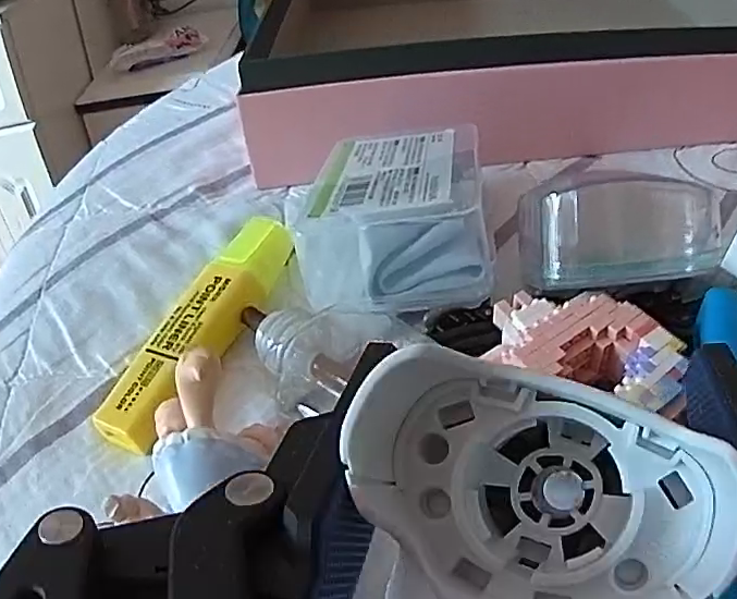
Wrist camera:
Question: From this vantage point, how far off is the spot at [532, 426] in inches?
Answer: 3.7 inches

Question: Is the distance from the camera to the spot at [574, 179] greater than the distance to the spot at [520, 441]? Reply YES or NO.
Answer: YES

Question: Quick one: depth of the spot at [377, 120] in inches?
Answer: 10.9 inches

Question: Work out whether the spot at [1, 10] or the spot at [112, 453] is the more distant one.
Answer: the spot at [1, 10]

